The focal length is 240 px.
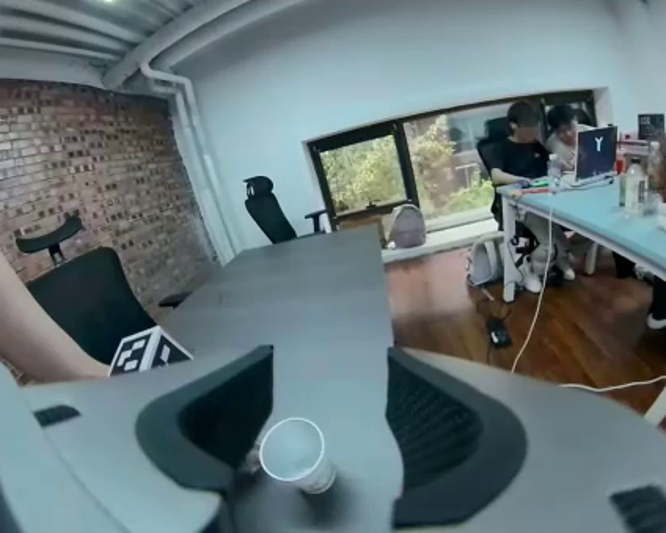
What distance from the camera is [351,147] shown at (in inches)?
81.98

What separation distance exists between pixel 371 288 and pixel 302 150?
181.7 cm

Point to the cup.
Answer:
[294,453]

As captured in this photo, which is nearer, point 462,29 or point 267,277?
point 267,277

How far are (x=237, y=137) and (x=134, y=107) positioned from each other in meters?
1.06

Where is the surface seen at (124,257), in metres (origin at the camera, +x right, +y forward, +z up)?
(-1.586, 1.473, 0.019)

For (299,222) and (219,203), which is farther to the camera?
(299,222)

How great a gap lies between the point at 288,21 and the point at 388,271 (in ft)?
8.29

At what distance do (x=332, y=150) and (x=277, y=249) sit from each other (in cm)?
142.1

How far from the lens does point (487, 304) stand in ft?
4.59

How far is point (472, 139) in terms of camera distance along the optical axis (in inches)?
75.10

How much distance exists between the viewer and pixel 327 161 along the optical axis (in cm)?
216.5

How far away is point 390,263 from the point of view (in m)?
2.31

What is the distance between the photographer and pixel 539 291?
1.27 m

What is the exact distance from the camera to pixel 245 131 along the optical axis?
6.408ft

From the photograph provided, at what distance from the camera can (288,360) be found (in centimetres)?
48.5

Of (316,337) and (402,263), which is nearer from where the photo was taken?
(316,337)

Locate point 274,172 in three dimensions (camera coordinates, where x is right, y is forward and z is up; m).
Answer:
(-0.574, 2.125, 0.900)
